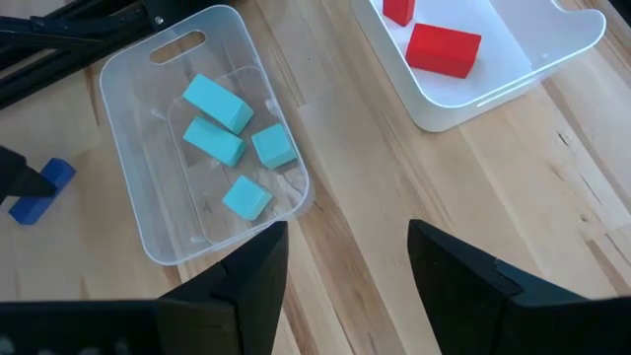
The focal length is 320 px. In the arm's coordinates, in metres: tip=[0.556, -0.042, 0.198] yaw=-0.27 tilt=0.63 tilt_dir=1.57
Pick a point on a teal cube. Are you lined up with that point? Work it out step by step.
Teal cube: pixel (218, 103)
Spot straight below the gripper: (372, 248)
Offset right in the image ≈ -0.143 m
Offset up in the image ≈ 0.138 m
Image right, in the arm's axes = (cos(yaw), sin(yaw)) = (cos(-0.27), sin(-0.27)) = (0.964, -0.267)
Image up, in the arm's axes = (-sin(yaw), cos(yaw)) = (0.267, 0.964)
Move = offset right · image right + offset up · image up = -0.143 · (0.964, -0.267) + 0.138 · (0.267, 0.964) = (-0.101, 0.171) m
New position = tip + move = (0.556, -0.042) + (-0.101, 0.171) = (0.455, 0.129) m
Length of the move = √((-0.101)² + 0.171²) = 0.199 m
Lined up (within 0.02 m)? 0.199 ≥ 0.02, so no
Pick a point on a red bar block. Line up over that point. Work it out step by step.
Red bar block: pixel (444, 48)
Spot straight below the gripper: (372, 248)
Offset right in the image ≈ 0.072 m
Offset up in the image ≈ 0.178 m
Image right, in the arm's axes = (cos(yaw), sin(yaw)) = (cos(-0.27), sin(-0.27)) = (0.964, -0.267)
Image up, in the arm's axes = (-sin(yaw), cos(yaw)) = (0.267, 0.964)
Move = offset right · image right + offset up · image up = 0.072 · (0.964, -0.267) + 0.178 · (0.267, 0.964) = (0.117, 0.152) m
New position = tip + move = (0.556, -0.042) + (0.117, 0.152) = (0.673, 0.110) m
Length of the move = √(0.117² + 0.152²) = 0.192 m
Lined up before the move (within 0.02 m)? 0.192 ≥ 0.02, so no
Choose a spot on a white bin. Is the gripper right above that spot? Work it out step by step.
White bin: pixel (535, 35)
Spot straight below the gripper: (372, 248)
Offset right in the image ≈ 0.154 m
Offset up in the image ≈ 0.188 m
Image right, in the arm's axes = (cos(yaw), sin(yaw)) = (cos(-0.27), sin(-0.27)) = (0.964, -0.267)
Image up, in the arm's axes = (-sin(yaw), cos(yaw)) = (0.267, 0.964)
Move = offset right · image right + offset up · image up = 0.154 · (0.964, -0.267) + 0.188 · (0.267, 0.964) = (0.199, 0.140) m
New position = tip + move = (0.556, -0.042) + (0.199, 0.140) = (0.755, 0.098) m
Length of the move = √(0.199² + 0.140²) = 0.243 m
Lined up (within 0.02 m)? 0.243 ≥ 0.02, so no
